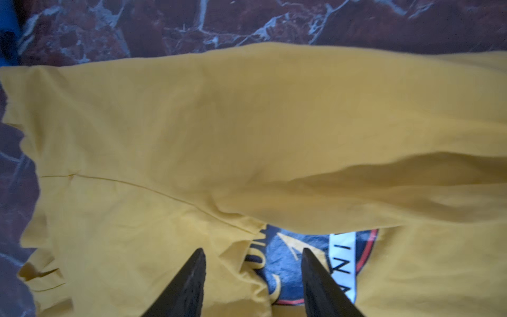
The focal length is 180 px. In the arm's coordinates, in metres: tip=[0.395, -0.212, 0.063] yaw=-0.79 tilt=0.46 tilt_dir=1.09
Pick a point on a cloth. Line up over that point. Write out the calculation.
Cloth: pixel (183, 150)
Going straight down, the gripper lands at: (259, 224)
Offset right in the picture ≈ -0.066 m
Offset up in the picture ≈ 0.056 m
Picture right, in the arm's axes = (cos(yaw), sin(yaw)) = (cos(-0.79), sin(-0.79)) = (0.704, -0.710)
Picture up, in the arm's axes = (-sin(yaw), cos(yaw)) = (0.710, 0.704)
Move = offset right * picture right + offset up * picture up = -0.066 * (0.704, -0.710) + 0.056 * (0.710, 0.704) = (-0.007, 0.086) m
New position = tip + move = (0.395, -0.212) + (-0.007, 0.086) = (0.388, -0.126) m
Length of the move = sqrt((-0.007)^2 + 0.086^2) = 0.086 m
Lined up before moving (within 0.02 m)? 0.086 >= 0.02, so no
